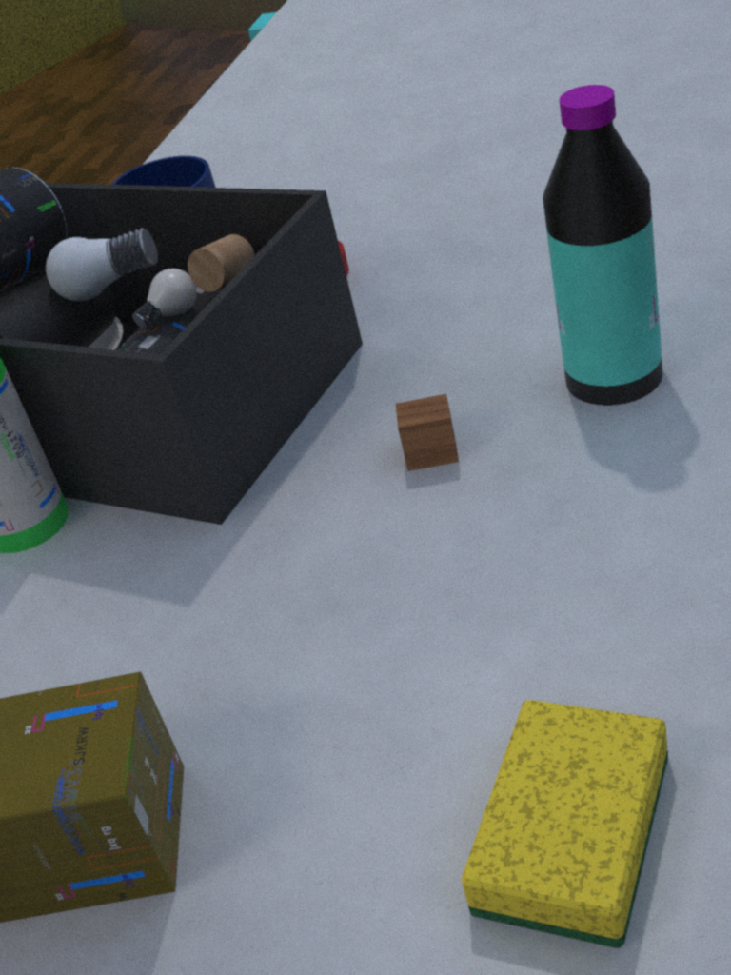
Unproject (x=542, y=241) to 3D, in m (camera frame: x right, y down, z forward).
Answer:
(0.135, -0.188, 0.960)

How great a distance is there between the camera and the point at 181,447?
735 mm

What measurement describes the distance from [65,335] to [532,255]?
1.148 ft

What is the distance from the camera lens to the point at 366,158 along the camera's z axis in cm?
114.5

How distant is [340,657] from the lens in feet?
2.160

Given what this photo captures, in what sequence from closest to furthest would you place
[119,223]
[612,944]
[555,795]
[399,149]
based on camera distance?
1. [612,944]
2. [555,795]
3. [119,223]
4. [399,149]

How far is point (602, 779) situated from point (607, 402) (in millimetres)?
307

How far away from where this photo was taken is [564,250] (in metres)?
0.725

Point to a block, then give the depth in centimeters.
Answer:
[426, 432], 75.3 centimeters

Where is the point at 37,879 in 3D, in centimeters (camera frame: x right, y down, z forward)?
(-14.4, 17.2, 55.2)

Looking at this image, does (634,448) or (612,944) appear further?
(634,448)

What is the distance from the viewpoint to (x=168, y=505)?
77.7 centimetres

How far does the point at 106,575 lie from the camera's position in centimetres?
75.1

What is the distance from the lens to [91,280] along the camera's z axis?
2.755 feet

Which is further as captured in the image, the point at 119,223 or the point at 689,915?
the point at 119,223

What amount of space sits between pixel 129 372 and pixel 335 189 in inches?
17.93

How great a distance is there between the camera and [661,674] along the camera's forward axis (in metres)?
0.606

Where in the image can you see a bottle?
(602, 256)

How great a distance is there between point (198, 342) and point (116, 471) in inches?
4.36
